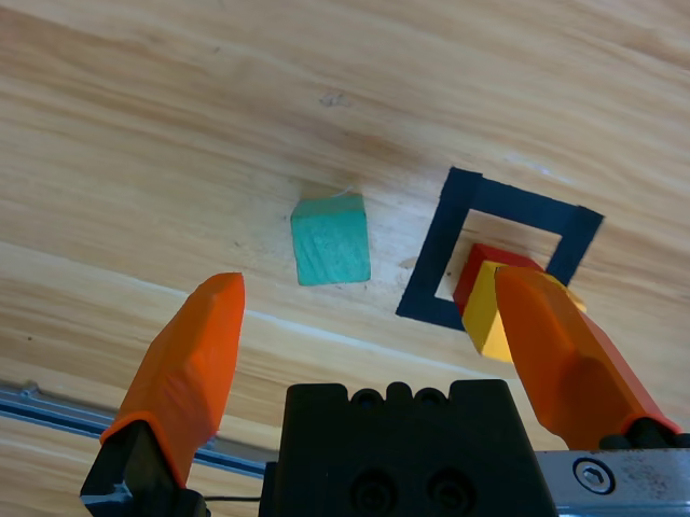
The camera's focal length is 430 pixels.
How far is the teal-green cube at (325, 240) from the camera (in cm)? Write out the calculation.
Real span ≈ 4.0 cm
Edge pixels: (293, 244), (367, 237)
Span in the image = √((367 - 293)² + (244 - 237)²) = 74 px
Distance from the camera = focal length × real span / span in the image = 430 × 4.0 / 74 = 23.2 cm
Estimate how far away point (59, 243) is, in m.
0.27
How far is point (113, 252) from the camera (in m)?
0.28
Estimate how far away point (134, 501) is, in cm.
7.1
